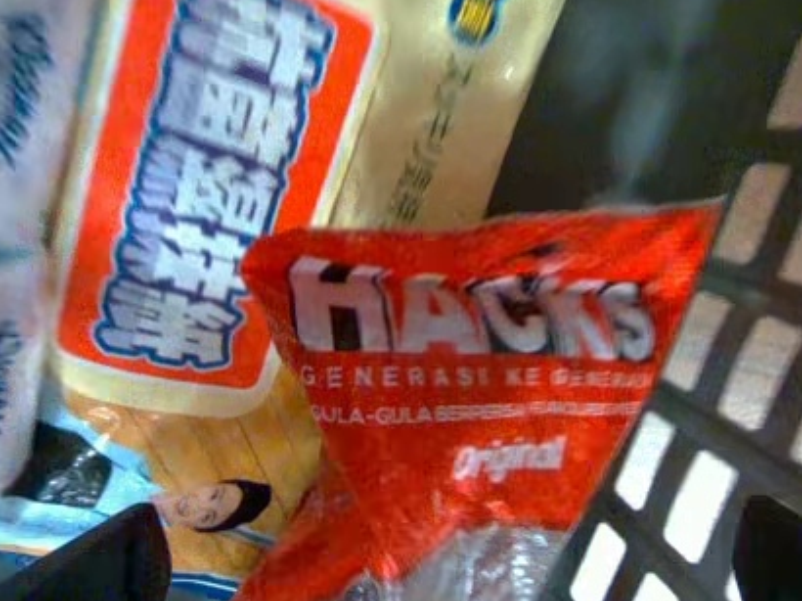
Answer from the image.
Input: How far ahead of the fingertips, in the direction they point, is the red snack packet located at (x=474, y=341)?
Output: 3.9 centimeters
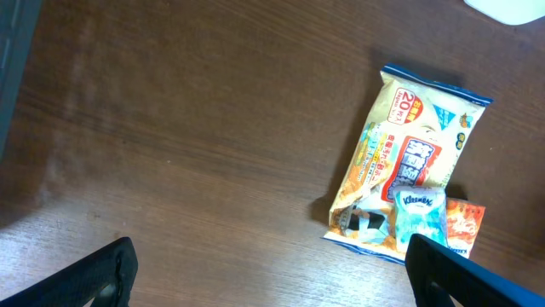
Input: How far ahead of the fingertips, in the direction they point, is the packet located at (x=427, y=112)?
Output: 23.4 centimeters
